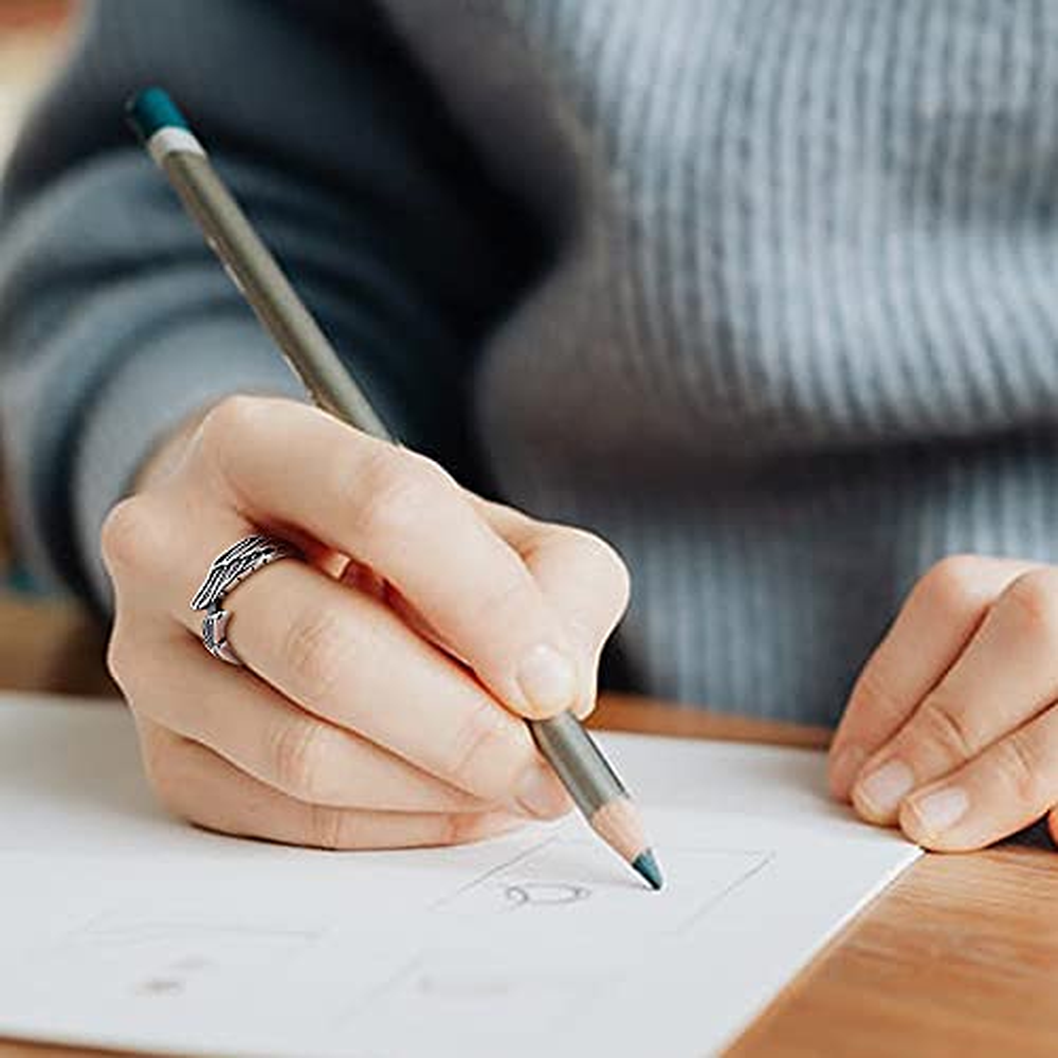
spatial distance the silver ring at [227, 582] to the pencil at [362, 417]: 39 millimeters.
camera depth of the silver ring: 528 millimeters.
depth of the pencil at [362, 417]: 547 millimeters.
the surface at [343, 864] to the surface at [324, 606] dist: 41 millimeters.
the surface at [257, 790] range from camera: 530 millimeters.
